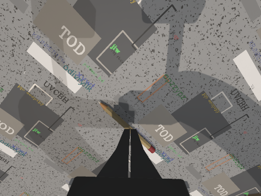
How far away from the viewer does point <108, 85> sit, in mm? Tell me briefly. -> Depth: 170mm.
Checking: how far is the pencil at <126, 126> from point <108, 85>, in mm? Tell me briefly. -> Somewhere around 64mm.
Please tell me the depth of the pencil at <126, 126> as seen from the camera. Use mm. Answer in a sentence. -> I'd say 184mm.
Between point <218, 190> and point <142, 21>, which is at greater depth? Answer in a sentence. -> Point <218, 190> lies farther out.
what's the real distance point <142, 21> to point <174, 159>
Use mm. Answer in a sentence. -> The distance is about 211mm.
